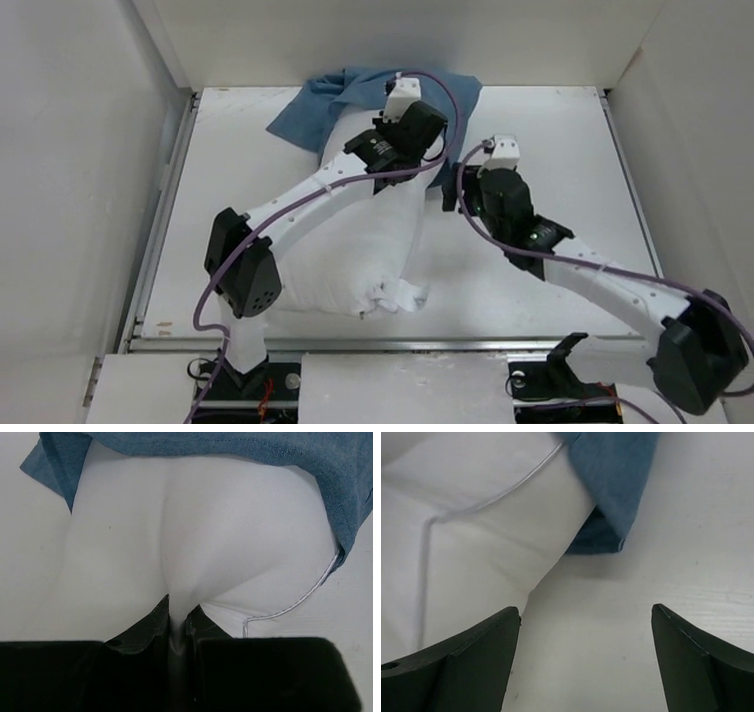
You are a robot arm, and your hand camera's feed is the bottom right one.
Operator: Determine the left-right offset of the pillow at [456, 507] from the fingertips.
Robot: 78 millimetres left
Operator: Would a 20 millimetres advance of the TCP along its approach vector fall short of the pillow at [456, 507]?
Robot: Yes
